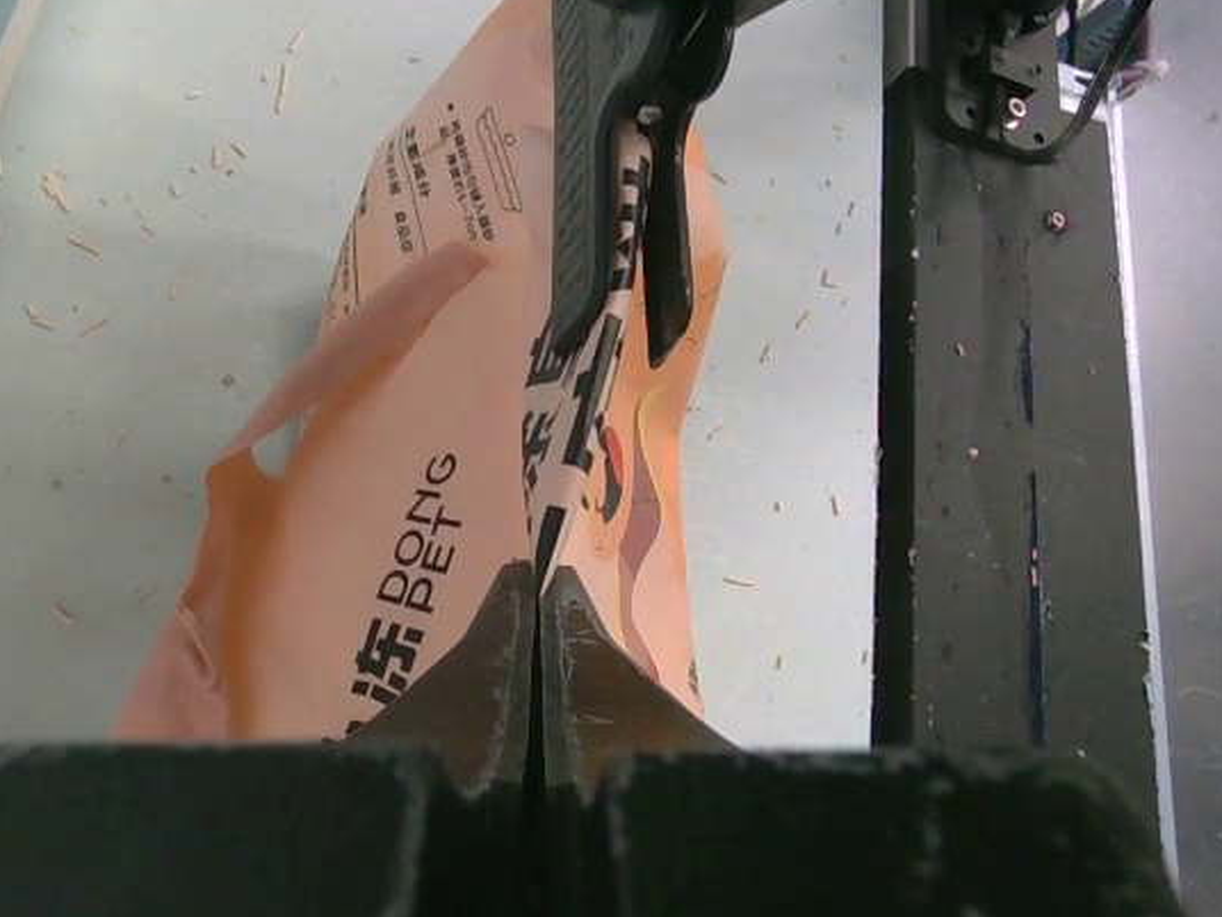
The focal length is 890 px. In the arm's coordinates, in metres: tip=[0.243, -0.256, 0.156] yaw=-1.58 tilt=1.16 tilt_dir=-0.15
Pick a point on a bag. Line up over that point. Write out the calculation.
Bag: pixel (349, 562)
Spot straight below the gripper: (537, 559)
Offset right in the picture ≈ -0.028 m
Offset up in the picture ≈ 0.004 m
Picture right, in the arm's axes = (cos(yaw), sin(yaw)) = (cos(-1.58), sin(-1.58)) = (-0.009, -1.000)
Picture up, in the arm's axes = (-sin(yaw), cos(yaw)) = (1.000, -0.009)
Move = offset right × picture right + offset up × picture up = -0.028 × (-0.009, -1.000) + 0.004 × (1.000, -0.009) = (0.004, 0.028) m
Target = tip + move = (0.243, -0.256) + (0.004, 0.028) = (0.247, -0.228) m
Distance to move = √(0.004² + 0.028²) = 0.028 m
Already lined up (within 0.02 m)? 0.028 ≥ 0.02, so no
